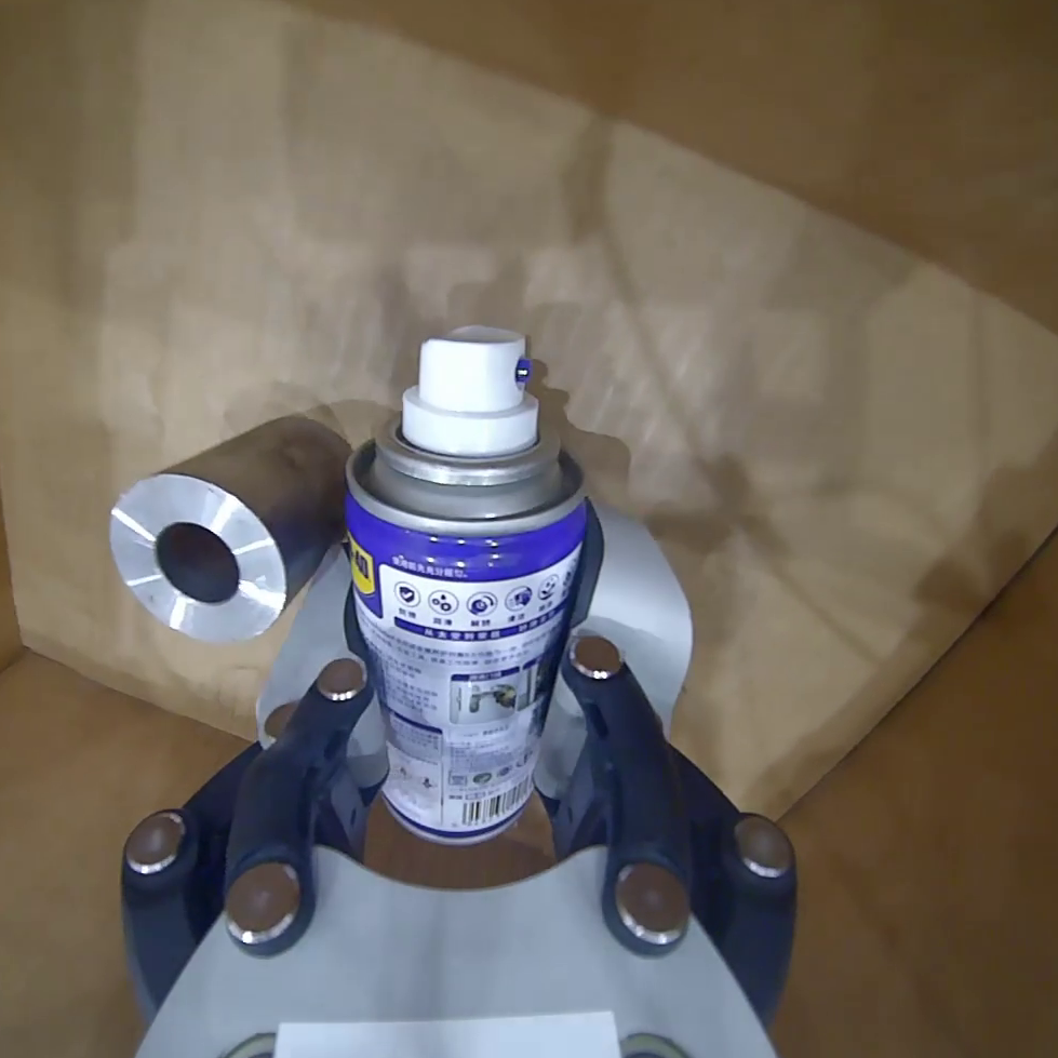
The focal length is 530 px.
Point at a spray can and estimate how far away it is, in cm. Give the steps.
Position in the image: (461, 505)
Edge pixels: (353, 596), (575, 574)
Span in the image = sqrt((575 - 353)^2 + (596 - 574)^2) = 223 px
Actual span: about 5.2 cm
Distance = focal length * actual span / span in the image = 530 * 5.2 / 223 = 12.4 cm
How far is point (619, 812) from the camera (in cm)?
7.2
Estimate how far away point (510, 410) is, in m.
0.118
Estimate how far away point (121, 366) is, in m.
0.182
